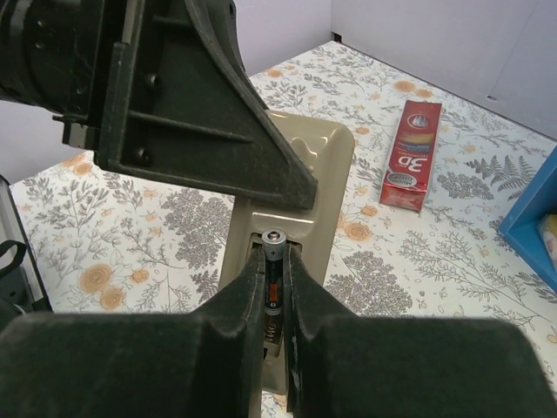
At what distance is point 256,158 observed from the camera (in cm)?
14.1

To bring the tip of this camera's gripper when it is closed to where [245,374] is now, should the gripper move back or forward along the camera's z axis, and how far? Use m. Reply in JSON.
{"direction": "back", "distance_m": 0.094}

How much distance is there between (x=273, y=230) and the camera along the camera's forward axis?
144 mm

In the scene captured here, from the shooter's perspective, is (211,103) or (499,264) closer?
(211,103)

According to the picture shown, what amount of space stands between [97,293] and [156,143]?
0.332 metres

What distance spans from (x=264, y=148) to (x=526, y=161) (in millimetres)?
518

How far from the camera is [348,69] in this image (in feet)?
2.291

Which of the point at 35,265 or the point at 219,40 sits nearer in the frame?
the point at 219,40

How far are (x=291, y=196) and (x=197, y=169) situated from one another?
41 millimetres

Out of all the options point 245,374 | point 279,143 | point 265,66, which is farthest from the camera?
point 265,66

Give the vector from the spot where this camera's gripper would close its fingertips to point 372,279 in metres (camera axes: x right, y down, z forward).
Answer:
(0.110, 0.057, 0.245)

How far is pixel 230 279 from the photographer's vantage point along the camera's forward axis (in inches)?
6.27

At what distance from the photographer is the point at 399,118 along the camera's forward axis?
581mm

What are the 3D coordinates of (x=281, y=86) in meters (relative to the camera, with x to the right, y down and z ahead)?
(0.005, -0.247, 0.670)

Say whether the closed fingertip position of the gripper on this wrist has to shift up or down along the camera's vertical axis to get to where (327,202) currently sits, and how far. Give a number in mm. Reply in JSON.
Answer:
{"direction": "up", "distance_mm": 24}

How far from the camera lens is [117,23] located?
0.135 meters

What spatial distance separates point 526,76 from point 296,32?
1.494 ft

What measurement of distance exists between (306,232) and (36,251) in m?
0.452

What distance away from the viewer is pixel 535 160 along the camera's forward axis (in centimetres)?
49.9

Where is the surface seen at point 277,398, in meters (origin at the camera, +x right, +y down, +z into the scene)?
(-0.002, 0.175, 0.321)

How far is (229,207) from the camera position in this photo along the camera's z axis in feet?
1.567

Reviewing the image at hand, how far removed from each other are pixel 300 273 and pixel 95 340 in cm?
8.3

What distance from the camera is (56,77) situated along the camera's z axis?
148mm

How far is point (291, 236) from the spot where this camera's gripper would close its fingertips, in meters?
0.011

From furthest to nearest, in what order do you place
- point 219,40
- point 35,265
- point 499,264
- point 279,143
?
point 35,265 → point 499,264 → point 219,40 → point 279,143

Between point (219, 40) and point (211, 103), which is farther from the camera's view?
point (219, 40)

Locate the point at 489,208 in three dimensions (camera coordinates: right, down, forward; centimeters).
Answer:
(27.9, -0.6, 44.8)
